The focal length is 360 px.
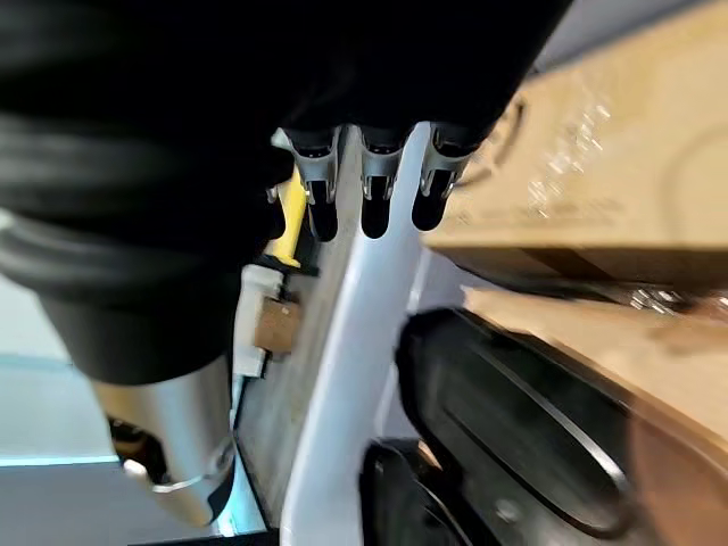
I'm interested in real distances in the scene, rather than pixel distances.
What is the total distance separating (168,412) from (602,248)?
0.680 feet

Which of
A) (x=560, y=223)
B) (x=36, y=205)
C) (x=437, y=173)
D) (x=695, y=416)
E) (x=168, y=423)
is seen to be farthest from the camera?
(x=560, y=223)

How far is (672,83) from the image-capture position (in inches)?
6.45

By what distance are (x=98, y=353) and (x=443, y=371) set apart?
0.270 metres

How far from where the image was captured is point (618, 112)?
7.25 inches

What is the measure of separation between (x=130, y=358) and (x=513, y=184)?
0.239 metres

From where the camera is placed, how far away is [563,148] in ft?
0.683

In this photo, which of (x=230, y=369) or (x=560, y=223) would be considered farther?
(x=560, y=223)

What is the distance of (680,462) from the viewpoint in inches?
6.36

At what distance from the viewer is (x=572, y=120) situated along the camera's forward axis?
205mm

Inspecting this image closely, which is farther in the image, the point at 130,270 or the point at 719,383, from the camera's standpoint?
the point at 719,383

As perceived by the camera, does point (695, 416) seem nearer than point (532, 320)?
Yes

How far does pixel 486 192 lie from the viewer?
251mm

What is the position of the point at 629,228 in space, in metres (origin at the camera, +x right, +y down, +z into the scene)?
(0.136, -0.030, 0.173)

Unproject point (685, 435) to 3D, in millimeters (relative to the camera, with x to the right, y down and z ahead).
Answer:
(154, 66, 162)

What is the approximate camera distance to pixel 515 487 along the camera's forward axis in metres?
0.227

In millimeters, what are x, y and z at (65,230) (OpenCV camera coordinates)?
(-39, -8, 50)

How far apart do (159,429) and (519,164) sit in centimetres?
24.4

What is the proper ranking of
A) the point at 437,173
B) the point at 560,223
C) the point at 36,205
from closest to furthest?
the point at 36,205 < the point at 437,173 < the point at 560,223

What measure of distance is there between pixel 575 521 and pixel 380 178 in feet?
0.690

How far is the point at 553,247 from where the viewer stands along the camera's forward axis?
0.678ft

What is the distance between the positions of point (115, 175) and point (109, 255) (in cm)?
1.2

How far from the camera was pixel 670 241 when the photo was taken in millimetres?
158
